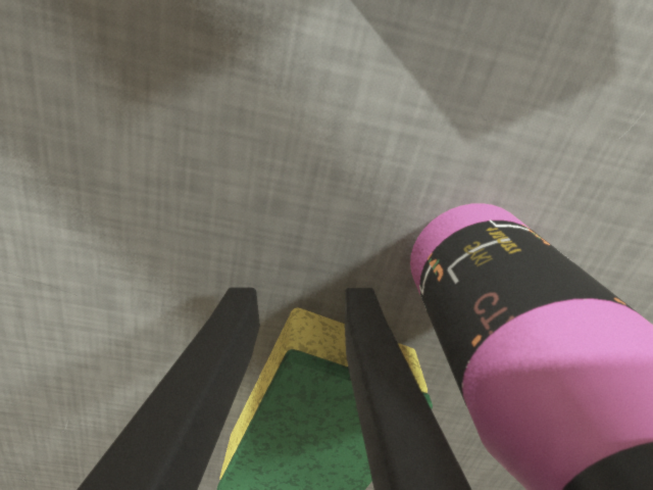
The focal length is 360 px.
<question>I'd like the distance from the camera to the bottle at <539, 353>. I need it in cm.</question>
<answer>I'd say 6.6 cm.</answer>
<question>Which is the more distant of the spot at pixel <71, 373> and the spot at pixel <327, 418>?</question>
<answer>The farther one is the spot at pixel <71, 373>.</answer>
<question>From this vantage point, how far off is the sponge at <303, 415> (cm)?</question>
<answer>Close to 12.6 cm.</answer>
